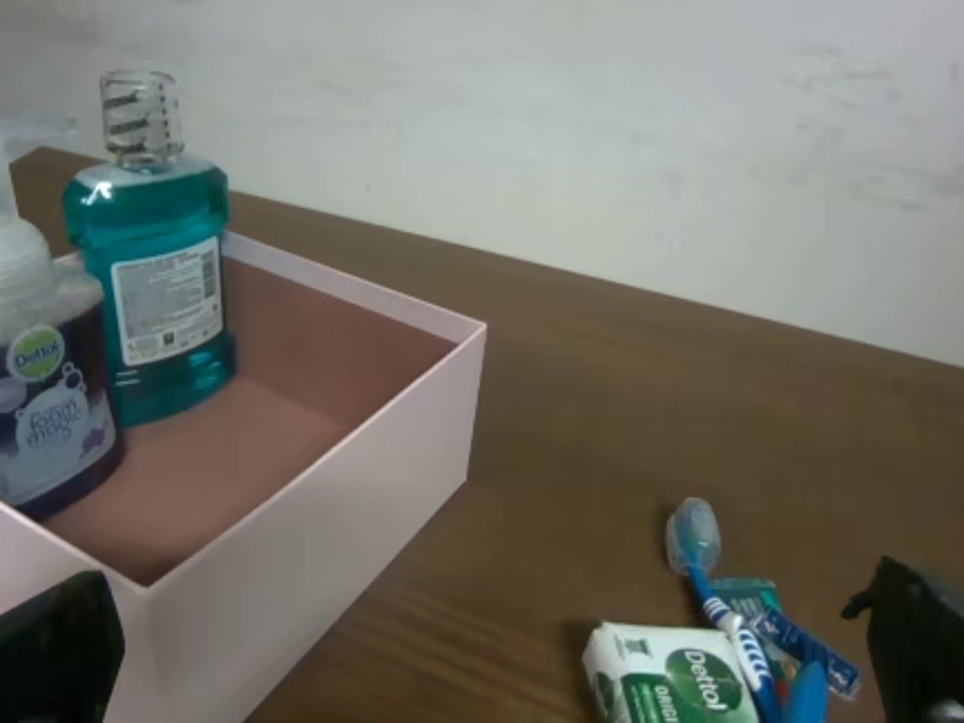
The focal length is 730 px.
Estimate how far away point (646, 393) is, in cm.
47.2
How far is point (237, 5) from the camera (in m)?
0.63
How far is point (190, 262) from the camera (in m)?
0.36
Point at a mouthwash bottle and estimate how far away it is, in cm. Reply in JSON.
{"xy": [148, 201], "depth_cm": 32.6}
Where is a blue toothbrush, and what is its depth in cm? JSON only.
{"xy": [692, 534], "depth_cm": 33.0}
